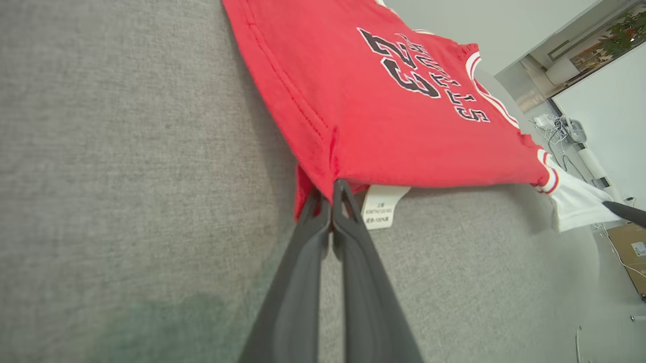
(1) Give me the range from the camera to the spot at (294, 277).
Solution: 62 mm
(2) Given the spot at (502, 298) and the spot at (225, 346), return the one closer to the camera.
Solution: the spot at (225, 346)
(3) i need the depth for the spot at (549, 17)
Solution: 810 mm
(4) In this picture, how far from the camera is the spot at (55, 155)?
Solution: 86 mm
(5) What's the camera depth reading for the spot at (165, 302)?
Solution: 86 mm
(6) What's the depth to the spot at (340, 77)?
Solution: 181 mm
